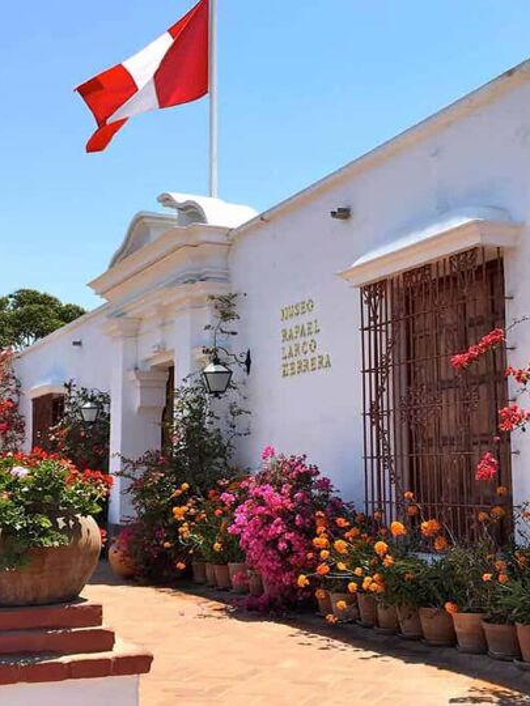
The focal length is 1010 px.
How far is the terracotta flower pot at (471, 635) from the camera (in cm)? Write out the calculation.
Edges: (468, 612), (469, 653)
Physical size ≈ 24.0 cm
Size in pixels = √((469 - 468)² + (653 - 612)²) = 41 px
Distance from the camera = focal length · physical size / size in pixels = 1010 · 24.0 / 41 = 591.2 cm
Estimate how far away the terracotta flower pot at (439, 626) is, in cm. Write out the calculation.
Edges: (436, 607), (436, 646)
Physical size ≈ 24.6 cm
Size in pixels = 646 - 607 = 39 px
Distance from the camera = focal length · physical size / size in pixels = 1010 · 24.6 / 39 = 637.1 cm
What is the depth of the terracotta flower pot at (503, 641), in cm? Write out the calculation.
Edges: (501, 623), (501, 659)
Physical size ≈ 21.0 cm
Size in pixels = 659 - 623 = 36 px
Distance from the camera = focal length · physical size / size in pixels = 1010 · 21.0 / 36 = 589.2 cm
